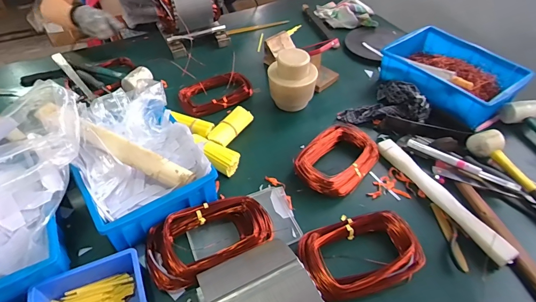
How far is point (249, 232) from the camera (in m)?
0.538
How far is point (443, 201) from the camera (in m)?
0.617
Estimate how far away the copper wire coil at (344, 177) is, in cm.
68.7
